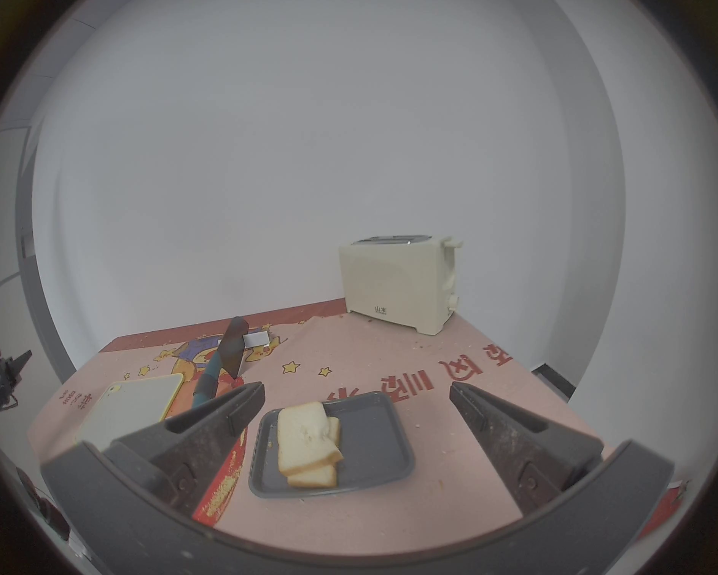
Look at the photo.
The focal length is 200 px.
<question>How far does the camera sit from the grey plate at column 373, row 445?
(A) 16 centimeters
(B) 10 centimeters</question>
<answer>A</answer>
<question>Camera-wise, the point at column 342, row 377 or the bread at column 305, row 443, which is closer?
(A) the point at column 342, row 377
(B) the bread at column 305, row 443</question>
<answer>B</answer>
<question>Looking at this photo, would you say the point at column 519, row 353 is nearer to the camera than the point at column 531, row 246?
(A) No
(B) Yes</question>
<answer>A</answer>
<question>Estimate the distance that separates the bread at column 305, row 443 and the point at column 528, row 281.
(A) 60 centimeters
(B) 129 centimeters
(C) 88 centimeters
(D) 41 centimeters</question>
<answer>C</answer>
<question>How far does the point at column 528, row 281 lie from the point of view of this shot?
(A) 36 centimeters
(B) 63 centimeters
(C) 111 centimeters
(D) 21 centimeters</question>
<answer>B</answer>
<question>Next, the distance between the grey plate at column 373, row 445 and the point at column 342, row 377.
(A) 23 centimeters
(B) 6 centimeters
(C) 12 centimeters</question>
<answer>C</answer>
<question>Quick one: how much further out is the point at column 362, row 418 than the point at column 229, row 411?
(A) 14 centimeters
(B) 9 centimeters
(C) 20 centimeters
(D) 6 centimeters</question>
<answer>A</answer>
